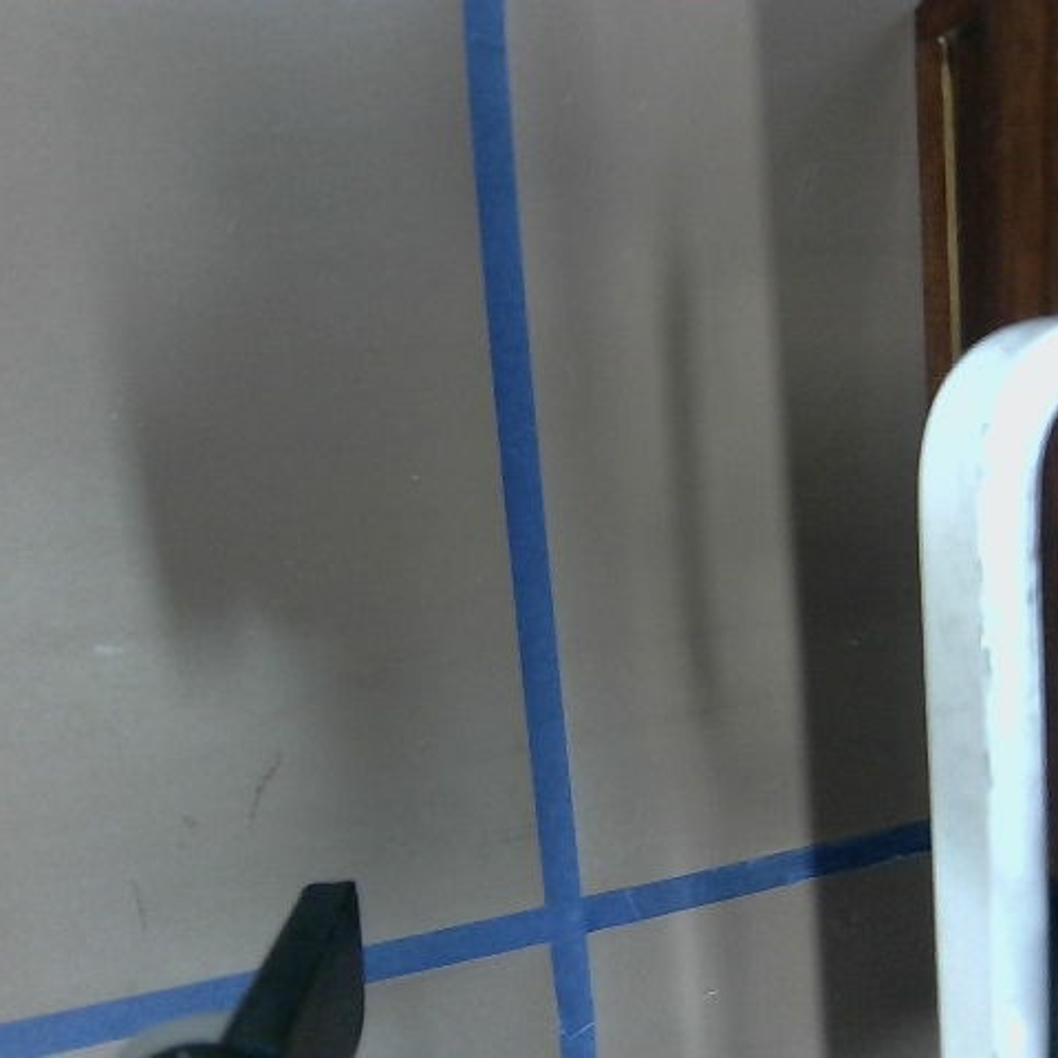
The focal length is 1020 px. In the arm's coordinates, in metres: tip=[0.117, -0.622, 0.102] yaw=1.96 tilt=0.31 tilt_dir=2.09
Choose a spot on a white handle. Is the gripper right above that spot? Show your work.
White handle: pixel (979, 662)
Going straight down, the gripper lands at: (512, 728)
Gap right in the picture ≈ 0.031 m
Gap up in the picture ≈ 0.041 m
Picture right, in the arm's axes = (cos(yaw), sin(yaw)) = (cos(1.96), sin(1.96)) = (-0.379, 0.925)
Picture up, in the arm's axes = (-sin(yaw), cos(yaw)) = (-0.925, -0.379)
Move = gap right × picture right + gap up × picture up = 0.031 × (-0.379, 0.925) + 0.041 × (-0.925, -0.379) = (-0.050, 0.013) m
New position = tip + move = (0.117, -0.622) + (-0.050, 0.013) = (0.067, -0.609) m
Length of the move = √((-0.050)² + 0.013²) = 0.052 m
Lined up (within 0.02 m)? 0.052 ≥ 0.02, so no
